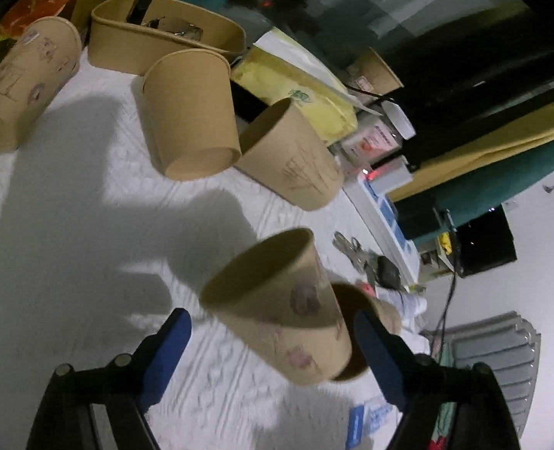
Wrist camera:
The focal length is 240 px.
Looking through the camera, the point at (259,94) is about 7.5 inches away.
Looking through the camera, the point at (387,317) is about 6.6 inches away.
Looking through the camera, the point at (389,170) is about 11.7 inches away.
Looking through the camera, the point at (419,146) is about 27.1 inches away.
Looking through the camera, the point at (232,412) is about 4.8 inches away.
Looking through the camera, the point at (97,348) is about 3.5 inches away.
